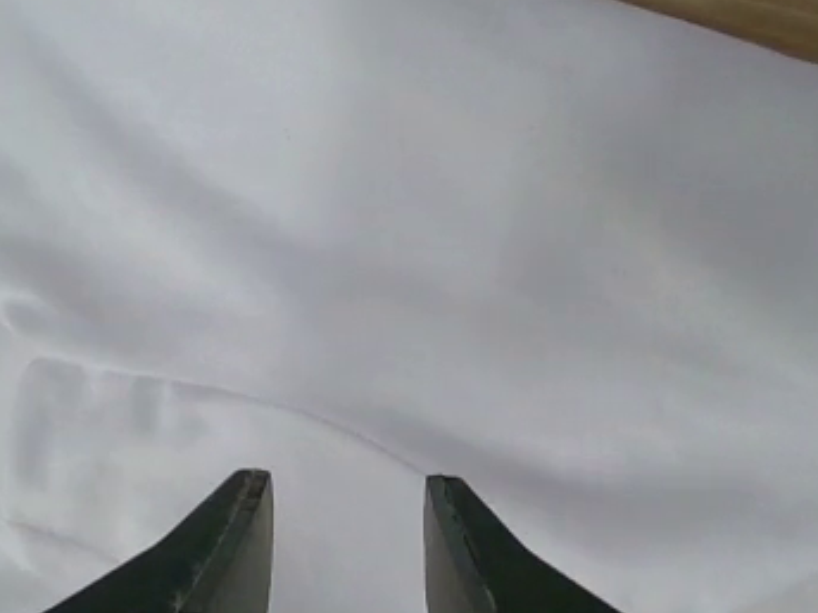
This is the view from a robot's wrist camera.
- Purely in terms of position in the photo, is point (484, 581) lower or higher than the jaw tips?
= lower
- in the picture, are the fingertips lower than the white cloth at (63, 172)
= yes
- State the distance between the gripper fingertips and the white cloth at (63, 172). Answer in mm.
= 151
